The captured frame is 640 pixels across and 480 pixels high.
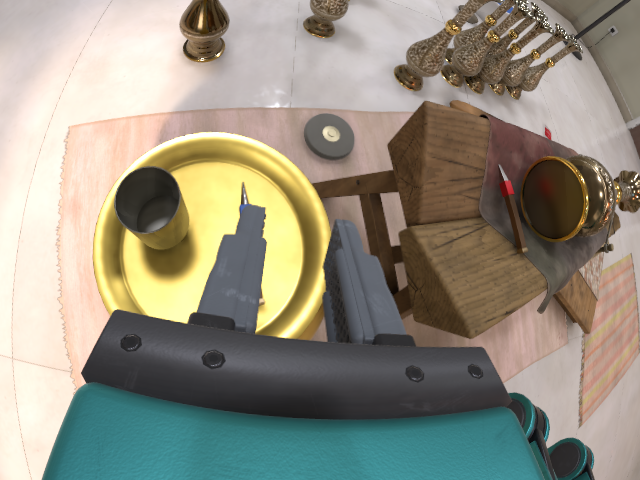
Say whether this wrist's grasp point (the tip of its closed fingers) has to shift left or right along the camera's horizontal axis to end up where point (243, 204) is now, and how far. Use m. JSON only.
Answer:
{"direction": "left", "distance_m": 0.057}

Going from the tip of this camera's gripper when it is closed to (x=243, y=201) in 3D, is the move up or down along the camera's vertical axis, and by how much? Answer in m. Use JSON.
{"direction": "up", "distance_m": 0.034}

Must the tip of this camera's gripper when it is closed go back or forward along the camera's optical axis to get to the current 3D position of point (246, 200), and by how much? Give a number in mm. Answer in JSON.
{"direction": "forward", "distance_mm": 129}

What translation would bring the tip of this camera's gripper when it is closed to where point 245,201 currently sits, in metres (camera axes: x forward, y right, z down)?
(0.128, -0.056, -0.034)

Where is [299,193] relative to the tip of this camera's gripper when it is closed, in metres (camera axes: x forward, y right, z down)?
(0.146, -0.008, -0.043)

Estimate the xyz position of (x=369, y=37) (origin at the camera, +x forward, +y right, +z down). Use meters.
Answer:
(0.812, 0.150, -0.613)

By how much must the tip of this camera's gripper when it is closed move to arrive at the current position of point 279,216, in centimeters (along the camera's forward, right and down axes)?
(14.7, -2.7, -2.1)

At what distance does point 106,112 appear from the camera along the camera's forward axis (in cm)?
54.8

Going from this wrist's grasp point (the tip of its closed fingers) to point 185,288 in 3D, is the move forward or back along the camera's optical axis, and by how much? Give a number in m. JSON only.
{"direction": "forward", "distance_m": 0.108}

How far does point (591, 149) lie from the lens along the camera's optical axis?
118.2 centimetres

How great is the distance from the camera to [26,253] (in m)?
0.444

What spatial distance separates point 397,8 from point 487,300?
1.089 m

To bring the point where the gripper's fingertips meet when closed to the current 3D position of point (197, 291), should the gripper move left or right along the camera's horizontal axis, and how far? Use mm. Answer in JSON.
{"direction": "left", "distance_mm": 97}

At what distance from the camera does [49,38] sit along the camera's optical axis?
0.519 m

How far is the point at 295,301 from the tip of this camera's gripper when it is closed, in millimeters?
143

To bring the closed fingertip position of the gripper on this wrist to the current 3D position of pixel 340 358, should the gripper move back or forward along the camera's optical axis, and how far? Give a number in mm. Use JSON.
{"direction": "back", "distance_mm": 89}

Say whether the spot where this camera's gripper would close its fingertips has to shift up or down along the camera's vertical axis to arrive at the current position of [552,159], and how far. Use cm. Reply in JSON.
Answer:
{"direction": "up", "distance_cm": 9.7}

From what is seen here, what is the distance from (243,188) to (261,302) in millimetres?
106

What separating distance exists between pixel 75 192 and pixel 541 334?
127.8 centimetres

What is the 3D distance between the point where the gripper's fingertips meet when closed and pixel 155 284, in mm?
173
